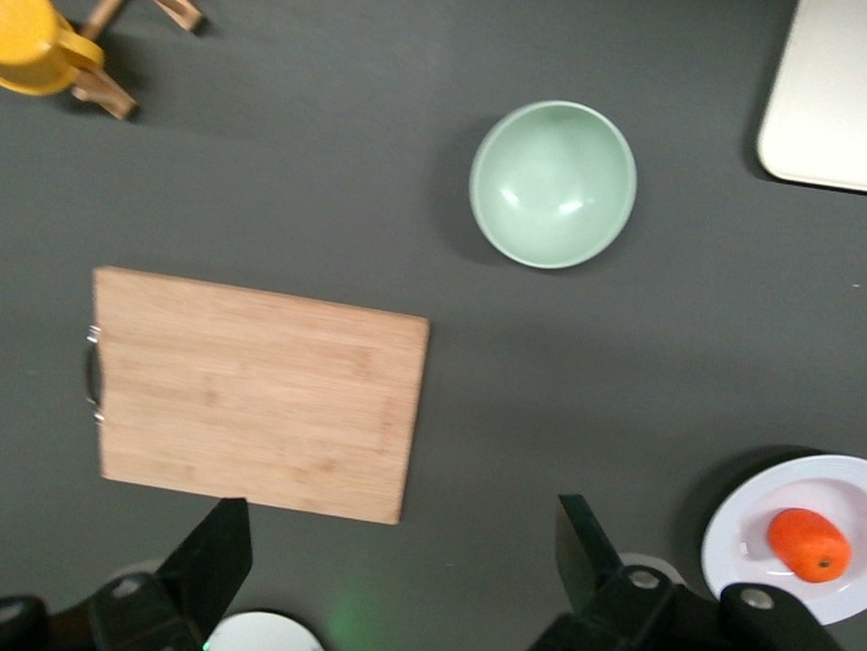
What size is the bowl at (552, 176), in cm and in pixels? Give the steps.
Real size ≈ 13.8 cm
Edge pixels: (553, 101), (553, 267)
Size in the image = 267 − 101 = 166 px
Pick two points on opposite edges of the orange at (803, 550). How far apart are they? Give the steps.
Real size ≈ 6.5 cm
Edge pixels: (788, 566), (831, 523)
Size in the image = √((831 − 788)² + (566 − 523)²) = 61 px
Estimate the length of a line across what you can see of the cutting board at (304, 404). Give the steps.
Real size ≈ 32.9 cm
Edge pixels: (102, 372), (414, 422)
Size in the image = √((414 − 102)² + (422 − 372)²) = 316 px
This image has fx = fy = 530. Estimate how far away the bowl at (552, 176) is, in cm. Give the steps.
Depth = focal length × real size ÷ size in the image = 530 × 13.8 ÷ 166 = 44.1 cm
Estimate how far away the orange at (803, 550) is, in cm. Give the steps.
Depth = focal length × real size ÷ size in the image = 530 × 6.5 ÷ 61 = 56.5 cm
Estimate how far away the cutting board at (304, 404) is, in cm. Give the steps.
Depth = focal length × real size ÷ size in the image = 530 × 32.9 ÷ 316 = 55.2 cm
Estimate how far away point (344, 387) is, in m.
0.54
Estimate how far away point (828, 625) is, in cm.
62.1
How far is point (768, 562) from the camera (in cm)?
58.4
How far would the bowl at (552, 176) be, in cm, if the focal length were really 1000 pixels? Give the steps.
Depth = focal length × real size ÷ size in the image = 1000 × 13.8 ÷ 166 = 83.1 cm
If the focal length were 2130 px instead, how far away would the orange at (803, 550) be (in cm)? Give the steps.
Depth = focal length × real size ÷ size in the image = 2130 × 6.5 ÷ 61 = 227.0 cm
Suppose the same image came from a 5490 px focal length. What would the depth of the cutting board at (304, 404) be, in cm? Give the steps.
Depth = focal length × real size ÷ size in the image = 5490 × 32.9 ÷ 316 = 571.6 cm
